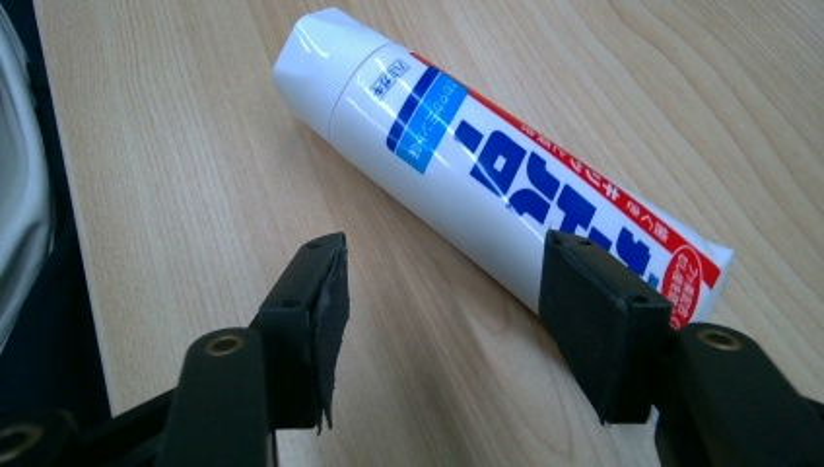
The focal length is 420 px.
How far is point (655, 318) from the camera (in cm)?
6.7
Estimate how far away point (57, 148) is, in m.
0.160
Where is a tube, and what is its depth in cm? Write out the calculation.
Location: (467, 158)
Opposite edges: (455, 245), (529, 127)
Span in pixels = sqrt((529 - 455)**2 + (245 - 127)**2) = 139 px
True span ~ 4.2 cm
Distance from the camera = focal length * true span / span in pixels = 420 * 4.2 / 139 = 12.7 cm
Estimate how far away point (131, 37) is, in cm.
17.3
